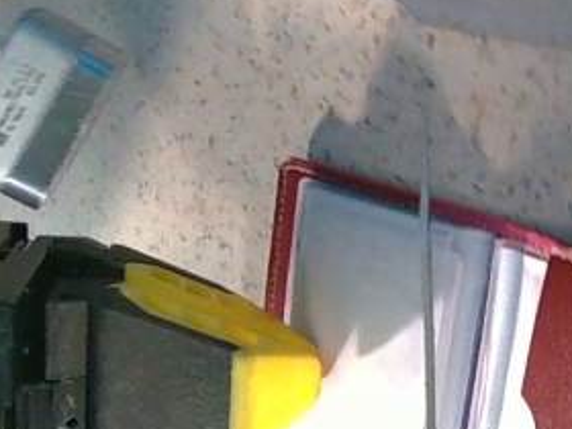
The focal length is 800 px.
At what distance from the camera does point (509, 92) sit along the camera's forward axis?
20.0 centimetres

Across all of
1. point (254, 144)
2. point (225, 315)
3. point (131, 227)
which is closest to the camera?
point (225, 315)

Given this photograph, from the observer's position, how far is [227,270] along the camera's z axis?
0.969ft

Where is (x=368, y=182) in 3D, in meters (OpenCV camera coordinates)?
(0.025, -0.009, 0.239)

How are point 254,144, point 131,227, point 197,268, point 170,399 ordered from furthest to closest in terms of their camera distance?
point 131,227 > point 197,268 > point 254,144 > point 170,399

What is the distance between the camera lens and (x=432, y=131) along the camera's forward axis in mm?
220

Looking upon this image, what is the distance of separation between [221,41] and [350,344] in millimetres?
117

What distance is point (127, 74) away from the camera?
0.332 metres

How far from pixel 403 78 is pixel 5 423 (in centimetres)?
13.4

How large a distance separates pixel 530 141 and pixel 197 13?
0.144 meters

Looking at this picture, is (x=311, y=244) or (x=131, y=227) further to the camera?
(x=131, y=227)

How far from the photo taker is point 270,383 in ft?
0.715

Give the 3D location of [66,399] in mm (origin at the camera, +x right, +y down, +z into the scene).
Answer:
(-53, 45, 206)

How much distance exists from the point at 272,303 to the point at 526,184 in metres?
0.104

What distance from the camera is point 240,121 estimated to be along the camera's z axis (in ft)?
0.926

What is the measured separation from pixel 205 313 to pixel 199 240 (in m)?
0.081

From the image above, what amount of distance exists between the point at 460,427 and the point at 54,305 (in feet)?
0.353

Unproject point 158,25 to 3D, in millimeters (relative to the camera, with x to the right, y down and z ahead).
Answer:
(-47, -71, 313)

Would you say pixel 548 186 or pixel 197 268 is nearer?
pixel 548 186

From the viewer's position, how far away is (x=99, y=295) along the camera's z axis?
0.211m

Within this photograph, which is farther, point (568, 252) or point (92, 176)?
point (92, 176)

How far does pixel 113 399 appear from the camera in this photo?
8.09 inches

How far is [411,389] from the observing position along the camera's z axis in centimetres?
21.9
